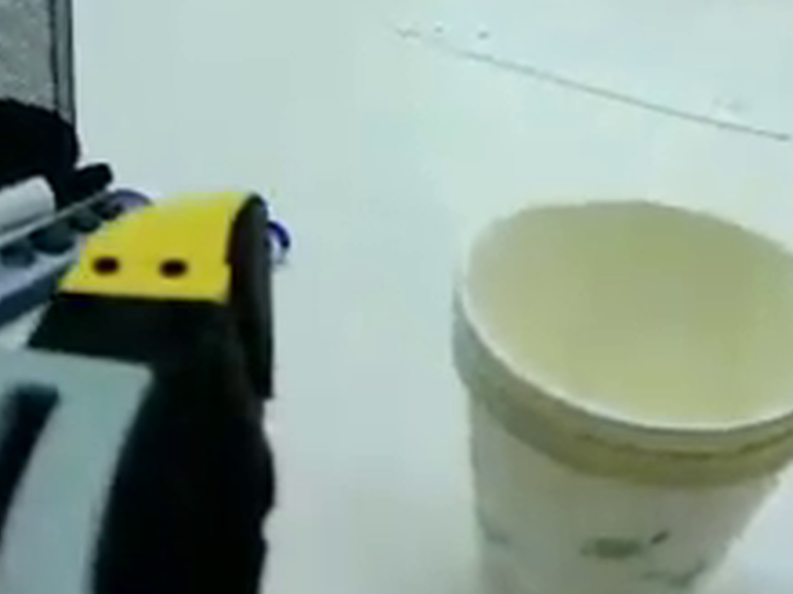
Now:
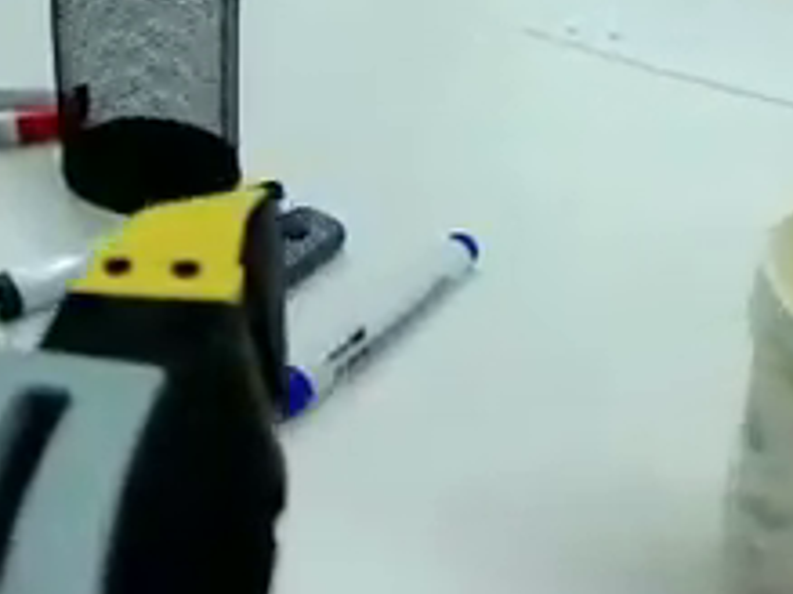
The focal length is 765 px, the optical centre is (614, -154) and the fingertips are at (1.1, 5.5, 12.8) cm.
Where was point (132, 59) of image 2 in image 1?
out of view
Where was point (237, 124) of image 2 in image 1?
[73, 104]
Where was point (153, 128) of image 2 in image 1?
out of view
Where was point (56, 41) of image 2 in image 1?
out of view
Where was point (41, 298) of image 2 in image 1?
out of view
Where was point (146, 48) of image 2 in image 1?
out of view
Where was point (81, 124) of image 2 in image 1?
out of view
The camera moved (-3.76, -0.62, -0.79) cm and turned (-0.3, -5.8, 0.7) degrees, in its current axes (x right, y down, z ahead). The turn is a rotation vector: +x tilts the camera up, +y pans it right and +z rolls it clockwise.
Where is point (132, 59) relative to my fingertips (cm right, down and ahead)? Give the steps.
Same point in image 1: out of view, so can't triangulate
Depth by eye ≈ 22.0 cm
Right of the camera ≈ -16.8 cm
Down from the camera ≈ 7.4 cm
Offset = (right, down, depth) - fingertips = (-16.8, 7.4, 22.0) - (1.1, 5.5, 12.8) = (-17.9, 1.9, 9.2) cm
Between the fingers? no
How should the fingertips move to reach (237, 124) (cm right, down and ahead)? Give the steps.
Same point in image 1: (73, 104)
Lens distortion: too large to triangulate
Depth by eye ≈ 26.8 cm
Right of the camera ≈ -15.3 cm
Down from the camera ≈ 11.3 cm
Offset = (right, down, depth) - fingertips = (-15.3, 11.3, 26.8) - (1.1, 5.5, 12.8) = (-16.4, 5.8, 14.0) cm
Between the fingers? no
